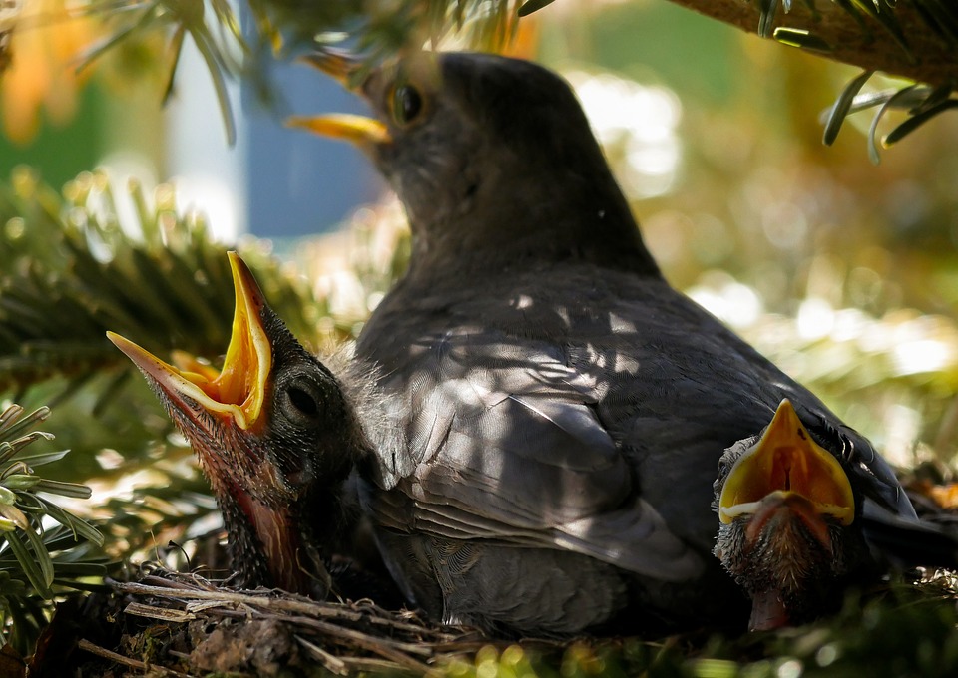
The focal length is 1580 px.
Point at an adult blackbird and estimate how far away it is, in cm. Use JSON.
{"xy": [550, 372], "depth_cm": 25.6}
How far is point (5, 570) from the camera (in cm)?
23.6
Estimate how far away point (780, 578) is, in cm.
23.1
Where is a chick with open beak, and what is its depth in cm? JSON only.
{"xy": [266, 441], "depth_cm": 26.6}
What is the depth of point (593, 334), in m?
0.27
